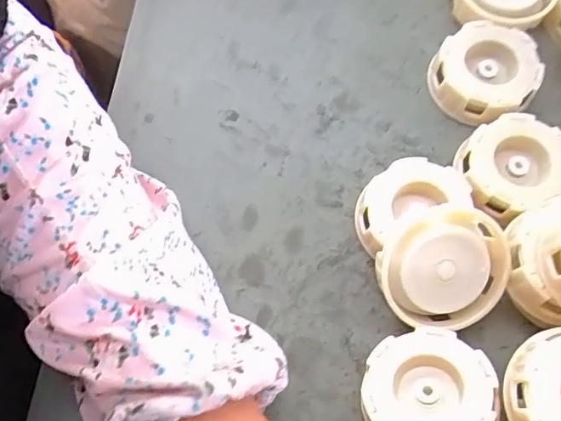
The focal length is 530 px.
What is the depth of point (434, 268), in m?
0.255
